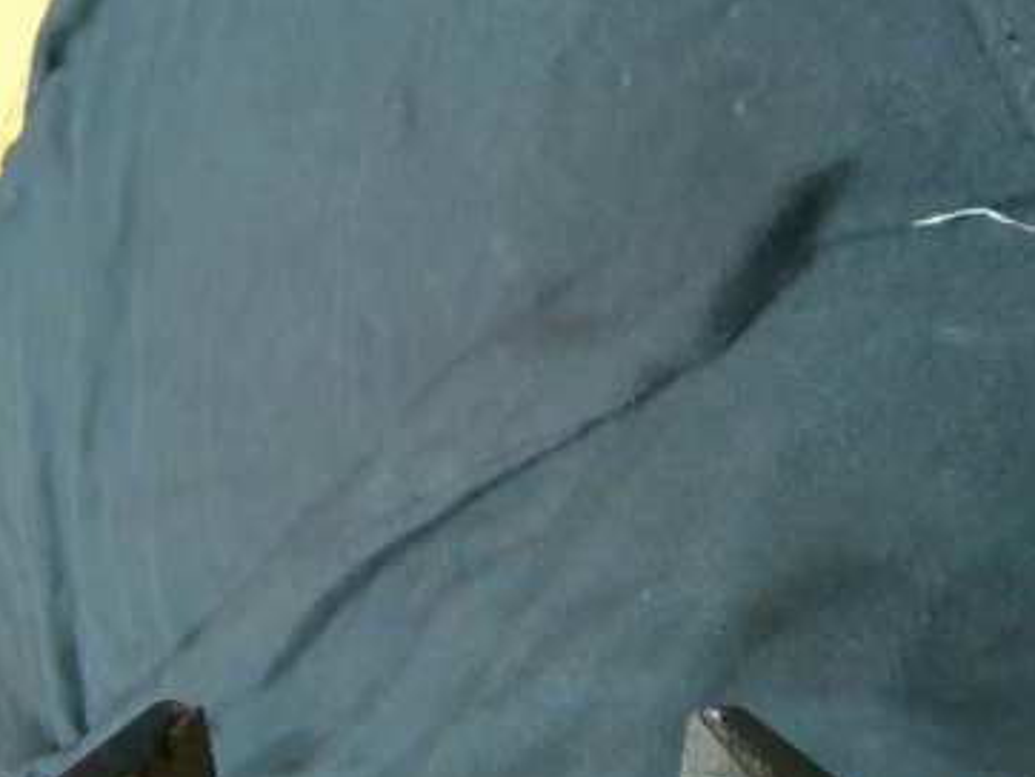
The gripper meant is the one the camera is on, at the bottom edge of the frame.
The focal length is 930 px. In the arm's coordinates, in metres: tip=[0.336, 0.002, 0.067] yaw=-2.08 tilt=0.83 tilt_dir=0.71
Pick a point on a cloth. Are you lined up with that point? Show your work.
Cloth: pixel (481, 427)
Spot straight below the gripper: (798, 570)
Offset right in the image ≈ -0.073 m
Offset up in the image ≈ 0.013 m
Image right, in the arm's axes = (cos(yaw), sin(yaw)) = (cos(-2.08), sin(-2.08)) = (-0.487, -0.873)
Image up, in the arm's axes = (-sin(yaw), cos(yaw)) = (0.873, -0.487)
Move = offset right × image right + offset up × image up = -0.073 × (-0.487, -0.873) + 0.013 × (0.873, -0.487) = (0.047, 0.057) m
New position = tip + move = (0.336, 0.002) + (0.047, 0.057) = (0.383, 0.059) m
Length of the move = √(0.047² + 0.057²) = 0.074 m
Lined up (within 0.02 m)? 0.074 ≥ 0.02, so no
